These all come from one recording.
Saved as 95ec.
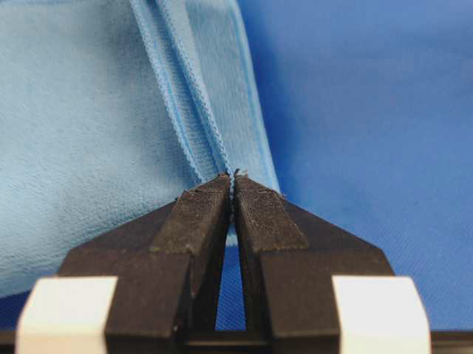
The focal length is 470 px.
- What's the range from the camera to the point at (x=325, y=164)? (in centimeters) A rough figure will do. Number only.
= 21
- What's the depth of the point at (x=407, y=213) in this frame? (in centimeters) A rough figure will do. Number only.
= 20
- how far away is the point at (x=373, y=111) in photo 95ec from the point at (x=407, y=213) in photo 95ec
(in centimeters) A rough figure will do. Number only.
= 5
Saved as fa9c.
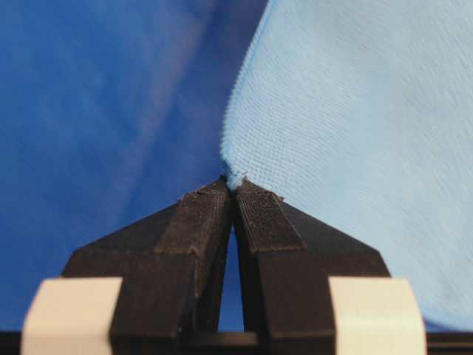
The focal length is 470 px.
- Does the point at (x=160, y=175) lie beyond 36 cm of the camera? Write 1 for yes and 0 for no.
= 0
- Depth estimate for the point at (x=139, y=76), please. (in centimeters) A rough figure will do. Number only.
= 25
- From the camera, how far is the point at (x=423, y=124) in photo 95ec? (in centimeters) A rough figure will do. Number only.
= 22
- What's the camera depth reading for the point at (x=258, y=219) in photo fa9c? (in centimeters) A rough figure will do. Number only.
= 10
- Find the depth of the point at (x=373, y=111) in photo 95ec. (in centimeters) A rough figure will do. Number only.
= 22
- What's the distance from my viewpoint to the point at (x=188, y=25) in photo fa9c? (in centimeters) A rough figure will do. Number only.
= 25
